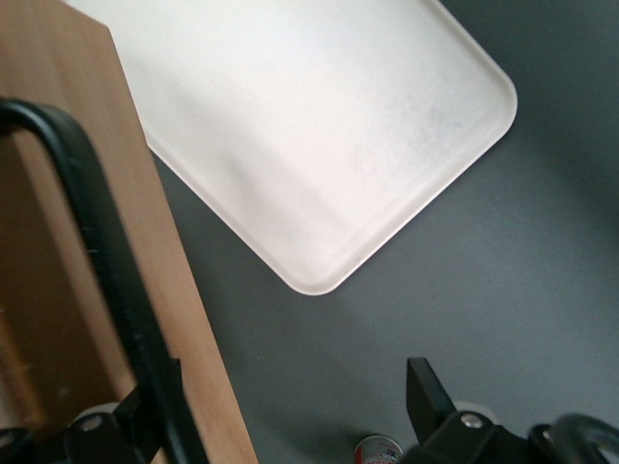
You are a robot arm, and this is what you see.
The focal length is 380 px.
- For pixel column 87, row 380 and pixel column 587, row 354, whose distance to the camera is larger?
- Pixel column 587, row 354 is further.
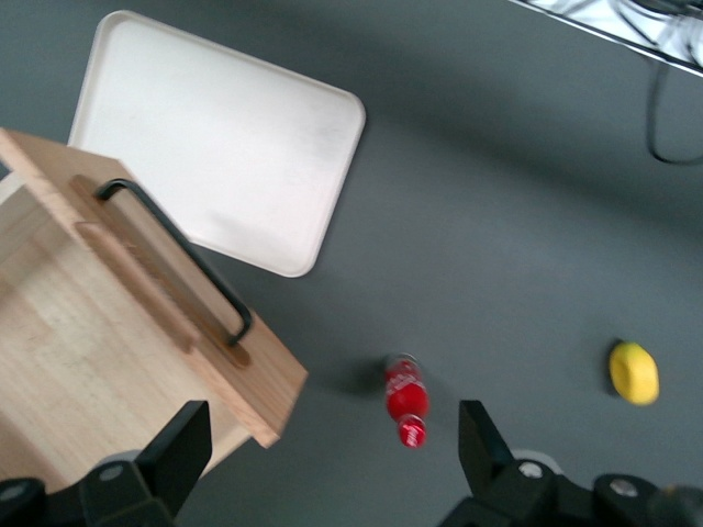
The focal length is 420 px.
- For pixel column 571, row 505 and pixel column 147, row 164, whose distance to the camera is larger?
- Pixel column 147, row 164 is further.
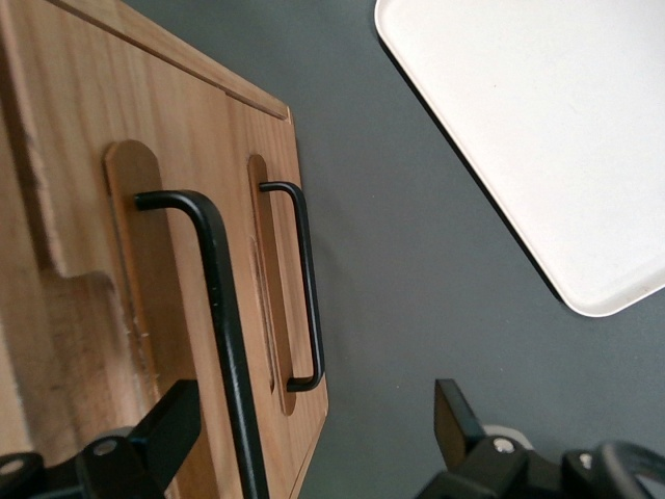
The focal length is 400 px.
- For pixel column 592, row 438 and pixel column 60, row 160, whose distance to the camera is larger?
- Pixel column 592, row 438 is further.
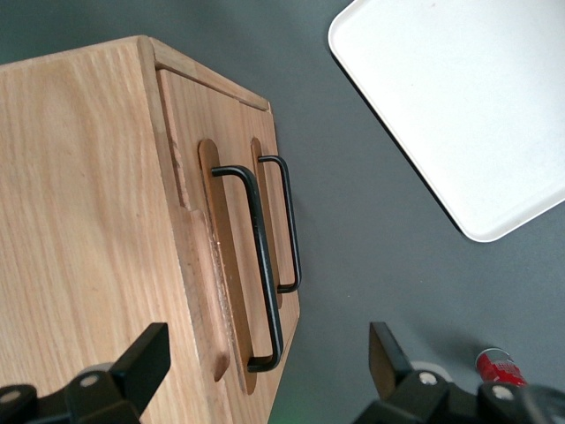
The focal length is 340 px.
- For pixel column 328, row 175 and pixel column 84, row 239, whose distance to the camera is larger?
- Pixel column 328, row 175 is further.
